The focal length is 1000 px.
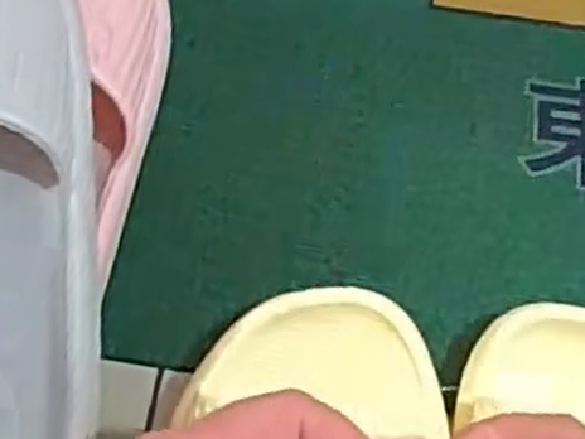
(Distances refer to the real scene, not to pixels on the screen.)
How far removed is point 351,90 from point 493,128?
69 millimetres

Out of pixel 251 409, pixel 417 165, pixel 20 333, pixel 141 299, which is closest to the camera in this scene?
pixel 251 409

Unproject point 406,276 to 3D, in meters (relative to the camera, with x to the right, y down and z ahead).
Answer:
(0.048, 0.024, 0.426)

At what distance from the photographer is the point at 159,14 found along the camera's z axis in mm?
465

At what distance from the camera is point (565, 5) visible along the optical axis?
50.0 centimetres

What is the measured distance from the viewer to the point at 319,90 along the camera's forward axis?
0.46 m

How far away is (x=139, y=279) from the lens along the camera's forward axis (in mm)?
413

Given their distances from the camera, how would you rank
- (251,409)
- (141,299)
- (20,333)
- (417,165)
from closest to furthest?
1. (251,409)
2. (20,333)
3. (141,299)
4. (417,165)

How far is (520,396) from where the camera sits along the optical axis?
0.39 m

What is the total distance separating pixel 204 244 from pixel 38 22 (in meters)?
0.12

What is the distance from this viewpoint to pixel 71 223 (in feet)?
1.16

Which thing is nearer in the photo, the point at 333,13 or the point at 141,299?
the point at 141,299

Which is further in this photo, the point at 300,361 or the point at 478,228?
the point at 478,228

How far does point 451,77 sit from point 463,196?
63 mm

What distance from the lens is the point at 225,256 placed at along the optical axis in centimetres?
42.1

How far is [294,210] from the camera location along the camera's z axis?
1.423 ft

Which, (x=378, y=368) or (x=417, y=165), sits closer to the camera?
(x=378, y=368)

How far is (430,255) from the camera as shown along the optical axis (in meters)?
0.43

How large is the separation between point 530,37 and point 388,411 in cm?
21.5

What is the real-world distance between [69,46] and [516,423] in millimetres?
209

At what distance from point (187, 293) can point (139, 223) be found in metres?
0.04

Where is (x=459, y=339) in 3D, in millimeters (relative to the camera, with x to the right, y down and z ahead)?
(68, 49, 413)

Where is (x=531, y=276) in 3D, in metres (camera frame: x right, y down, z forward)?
(0.102, 0.024, 0.433)
